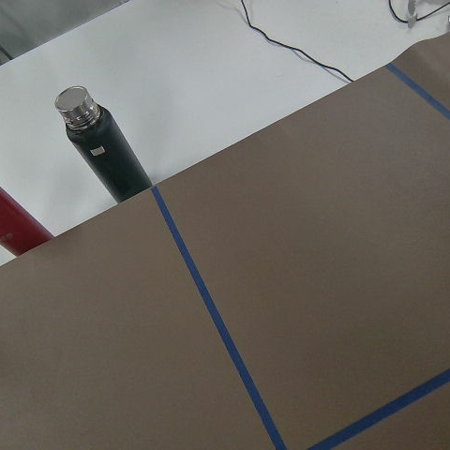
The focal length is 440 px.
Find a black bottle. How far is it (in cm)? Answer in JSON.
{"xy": [94, 131], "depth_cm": 60.6}
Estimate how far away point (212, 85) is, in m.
0.879
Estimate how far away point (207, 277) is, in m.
0.546
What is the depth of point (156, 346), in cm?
51.6
